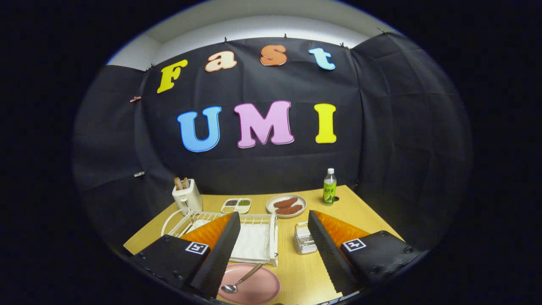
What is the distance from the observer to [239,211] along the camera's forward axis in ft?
2.008

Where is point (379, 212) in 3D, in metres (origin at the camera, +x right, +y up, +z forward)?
(0.759, -0.456, 0.711)

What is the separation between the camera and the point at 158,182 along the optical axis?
0.803m

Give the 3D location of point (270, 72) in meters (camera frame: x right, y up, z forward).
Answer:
(-0.026, 0.620, 0.721)

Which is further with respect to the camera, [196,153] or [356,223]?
[196,153]

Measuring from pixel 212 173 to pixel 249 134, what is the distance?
0.377 m

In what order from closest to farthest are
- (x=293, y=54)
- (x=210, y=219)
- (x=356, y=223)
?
(x=356, y=223) → (x=210, y=219) → (x=293, y=54)

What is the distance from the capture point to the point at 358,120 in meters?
0.823

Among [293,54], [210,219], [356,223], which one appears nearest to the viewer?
[356,223]

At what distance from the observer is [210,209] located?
0.646 meters

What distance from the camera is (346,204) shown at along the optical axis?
1.869ft

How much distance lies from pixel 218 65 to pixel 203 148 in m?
0.663

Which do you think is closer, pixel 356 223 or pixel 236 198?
pixel 356 223

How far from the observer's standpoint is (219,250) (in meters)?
0.069

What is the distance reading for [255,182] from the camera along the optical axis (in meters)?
0.867

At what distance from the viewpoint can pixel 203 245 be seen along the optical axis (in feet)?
0.212

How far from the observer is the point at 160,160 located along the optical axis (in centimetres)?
80.7

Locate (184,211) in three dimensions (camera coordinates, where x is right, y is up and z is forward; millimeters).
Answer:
(-460, -314, 548)

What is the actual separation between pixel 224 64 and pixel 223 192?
1015mm

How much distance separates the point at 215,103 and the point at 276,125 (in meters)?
0.418

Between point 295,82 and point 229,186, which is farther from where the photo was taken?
point 229,186

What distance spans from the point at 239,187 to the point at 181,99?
817mm

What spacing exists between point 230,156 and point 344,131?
2.510 feet
